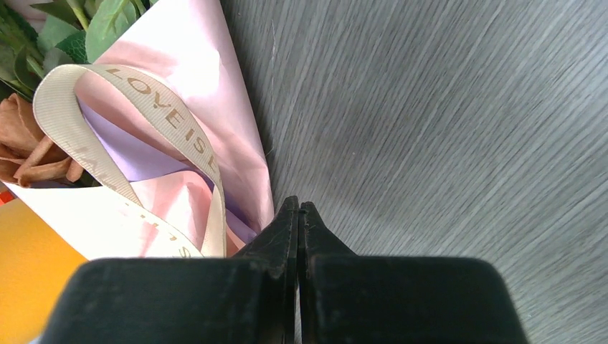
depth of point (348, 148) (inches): 6.4
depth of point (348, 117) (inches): 6.1
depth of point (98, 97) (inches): 5.1
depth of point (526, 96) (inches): 4.6
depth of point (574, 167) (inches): 4.7
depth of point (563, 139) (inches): 4.6
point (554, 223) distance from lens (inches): 5.2
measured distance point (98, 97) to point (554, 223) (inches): 8.0
